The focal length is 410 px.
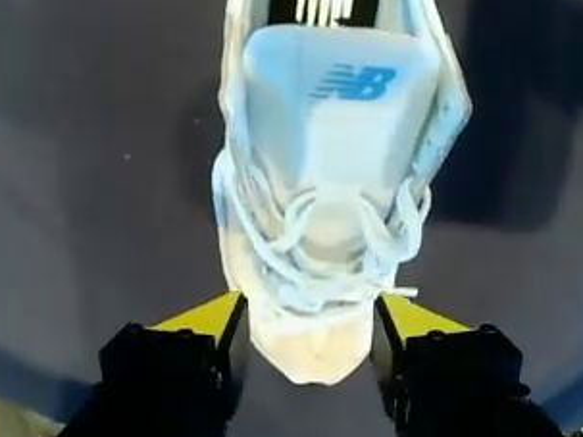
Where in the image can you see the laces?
[314,222]

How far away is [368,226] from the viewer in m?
0.15

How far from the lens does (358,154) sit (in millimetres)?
143

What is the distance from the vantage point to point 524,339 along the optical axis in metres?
0.29

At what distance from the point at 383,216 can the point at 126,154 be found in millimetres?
177

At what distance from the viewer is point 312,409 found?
12.14 inches

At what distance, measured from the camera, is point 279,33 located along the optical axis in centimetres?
11.6

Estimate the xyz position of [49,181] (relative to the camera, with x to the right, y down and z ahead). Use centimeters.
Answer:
(-17.6, -1.9, 25.6)

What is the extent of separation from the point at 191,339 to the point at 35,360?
1.043 ft

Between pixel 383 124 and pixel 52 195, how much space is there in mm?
241

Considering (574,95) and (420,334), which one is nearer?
(420,334)

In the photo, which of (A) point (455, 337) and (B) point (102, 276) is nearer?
(A) point (455, 337)

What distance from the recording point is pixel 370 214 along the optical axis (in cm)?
15.3

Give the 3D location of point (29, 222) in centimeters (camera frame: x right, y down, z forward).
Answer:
(-20.0, 1.2, 26.5)

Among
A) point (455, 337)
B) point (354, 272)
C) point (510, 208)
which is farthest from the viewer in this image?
point (510, 208)

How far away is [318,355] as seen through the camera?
0.704ft

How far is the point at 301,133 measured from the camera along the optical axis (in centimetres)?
13.9

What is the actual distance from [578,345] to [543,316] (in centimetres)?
7.1
